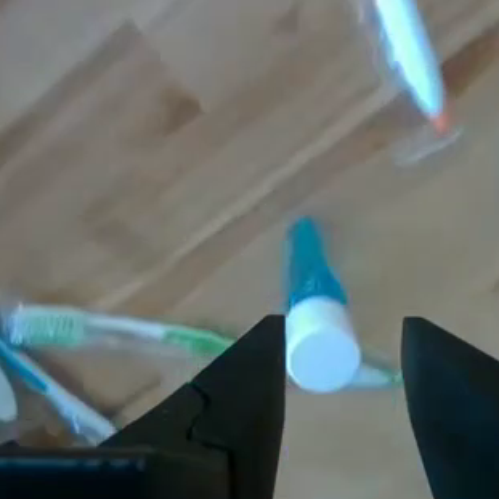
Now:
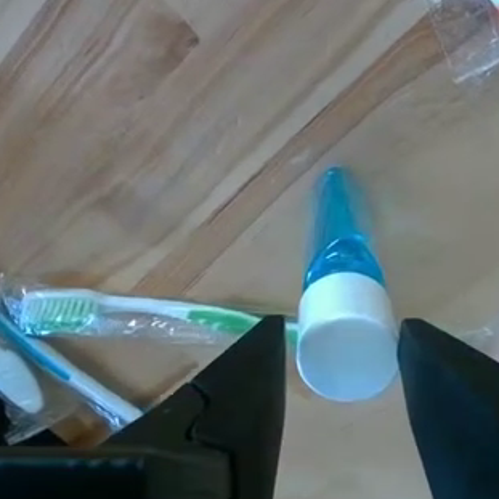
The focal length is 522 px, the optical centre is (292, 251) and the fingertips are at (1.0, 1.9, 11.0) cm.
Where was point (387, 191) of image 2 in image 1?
[342, 240]
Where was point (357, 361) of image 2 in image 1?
[335, 361]
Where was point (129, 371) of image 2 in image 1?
[101, 384]
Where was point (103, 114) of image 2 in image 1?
[111, 161]
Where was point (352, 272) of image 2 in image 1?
[328, 296]
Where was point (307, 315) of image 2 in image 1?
[293, 326]
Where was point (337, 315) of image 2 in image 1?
[319, 327]
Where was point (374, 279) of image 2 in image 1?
[343, 304]
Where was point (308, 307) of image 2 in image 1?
[295, 320]
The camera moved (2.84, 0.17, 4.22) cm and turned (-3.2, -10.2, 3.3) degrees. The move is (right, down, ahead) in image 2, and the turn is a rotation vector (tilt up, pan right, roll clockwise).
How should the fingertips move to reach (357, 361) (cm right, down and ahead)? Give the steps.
In image 1: (335, 361)
Lens distortion: small
Without the rotation = (335, 361) rotated by (3.2, 10.2, -3.3) degrees = (436, 328)
Shift in x = 436 - 357 = 79 px
Pixels from centre = 436 - 292 = 144 px
Depth = (focal length * move right - pixels from centre * move ahead) / shift = (522 * 2.84 - 144 * 4.22) / 79 = (1482.48 - 607.68) / 79 = 874.8 / 79 = 11.1 cm
Right of the camera = (x - centre x) * depth / focal length = (357 - 292) * 11.1 / 522 = 1.4 cm
Down from the camera = (y - centre y) * depth / focal length = (361 - 251) * 11.1 / 522 = 2.3 cm
Offset = (right, down, depth) - fingertips = (1.4, 2.3, 11.1) - (1.0, 1.9, 11.0) = (0.4, 0.4, 0.1) cm
Between the fingers? yes
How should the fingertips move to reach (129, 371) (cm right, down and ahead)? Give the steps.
In image 1: (101, 384)
Lens distortion: small
Without the rotation = (101, 384) rotated by (3.2, 10.2, -3.3) degrees = (209, 356)
Shift in x = 209 - 129 = 80 px
Pixels from centre = 209 - 292 = -83 px
Depth = (focal length * move right - pixels from centre * move ahead) / shift = (522 * 2.84 - (-83) * 4.22) / 80 = (1482.48 - (-350.26)) / 80 = 1832.74 / 80 = 22.9 cm
Right of the camera = (x - centre x) * depth / focal length = (129 - 292) * 22.9 / 522 = -7.2 cm
Down from the camera = (y - centre y) * depth / focal length = (371 - 251) * 22.9 / 522 = 5.3 cm
Offset = (right, down, depth) - fingertips = (-7.2, 5.3, 22.9) - (1.0, 1.9, 11.0) = (-8.2, 3.4, 11.9) cm
Between the fingers? no
